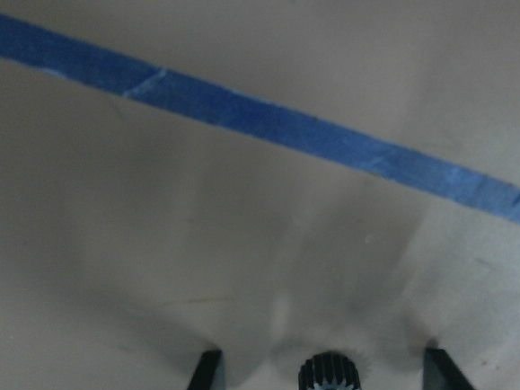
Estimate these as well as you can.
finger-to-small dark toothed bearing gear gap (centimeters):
1.7
